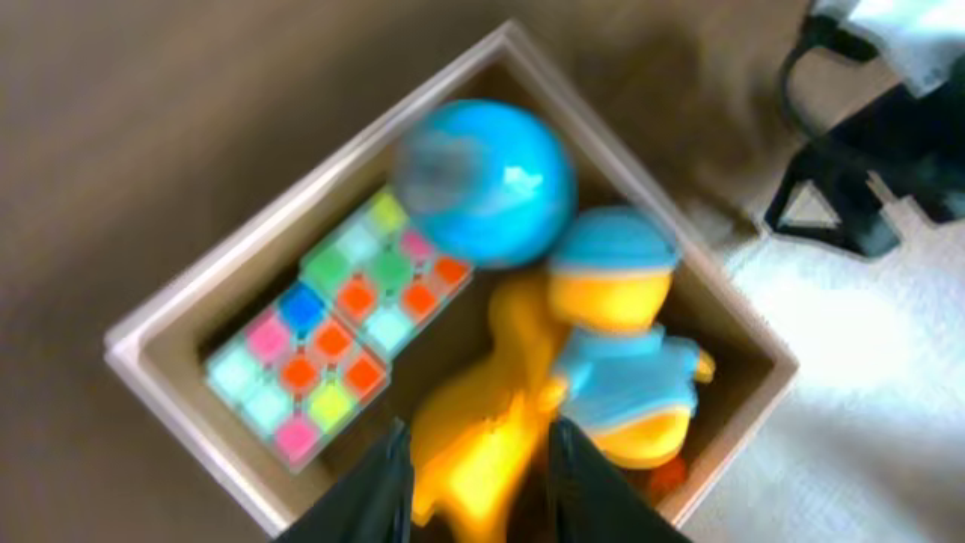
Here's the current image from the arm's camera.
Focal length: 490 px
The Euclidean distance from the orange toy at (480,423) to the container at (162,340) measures 12.7 cm.
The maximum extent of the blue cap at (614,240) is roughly 4.5 cm.
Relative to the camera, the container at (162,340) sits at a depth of 17.5 cm.
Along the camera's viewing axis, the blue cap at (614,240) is 19.5 cm out.
